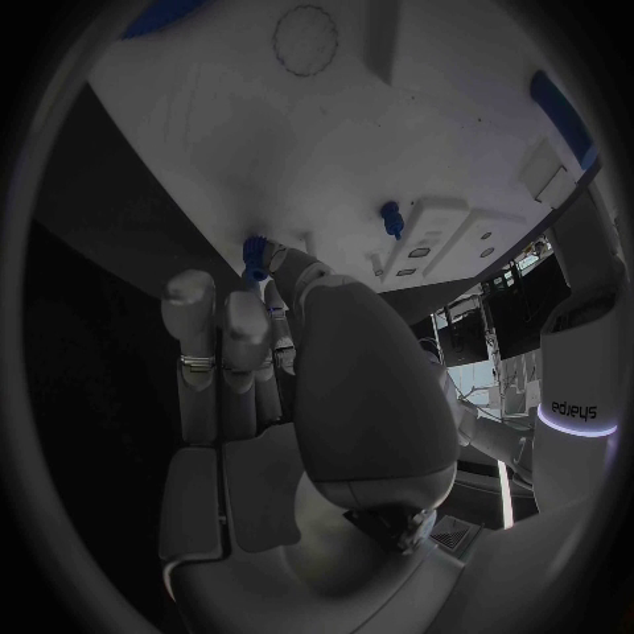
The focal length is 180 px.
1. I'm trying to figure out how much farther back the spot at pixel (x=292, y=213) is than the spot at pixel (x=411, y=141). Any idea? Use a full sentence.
The depth offset of the spot at pixel (x=292, y=213) relative to the spot at pixel (x=411, y=141) is 4.1 centimeters.
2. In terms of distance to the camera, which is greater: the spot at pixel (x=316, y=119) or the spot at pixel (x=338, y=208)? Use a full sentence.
Comparing the spot at pixel (x=338, y=208) and the spot at pixel (x=316, y=119), the more distant object is the spot at pixel (x=338, y=208).
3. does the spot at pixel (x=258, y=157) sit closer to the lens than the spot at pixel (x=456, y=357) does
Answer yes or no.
yes
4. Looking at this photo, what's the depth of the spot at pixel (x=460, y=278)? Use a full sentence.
The spot at pixel (x=460, y=278) appears at a camera distance of 24.7 centimeters.
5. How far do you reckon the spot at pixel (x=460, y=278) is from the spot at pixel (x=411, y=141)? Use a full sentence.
As the crow flies, the spot at pixel (x=460, y=278) to the spot at pixel (x=411, y=141) is 27.3 centimeters.
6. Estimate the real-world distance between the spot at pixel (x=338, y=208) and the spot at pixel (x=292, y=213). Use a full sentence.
distance from the spot at pixel (x=338, y=208) to the spot at pixel (x=292, y=213) is roughly 3.2 centimeters
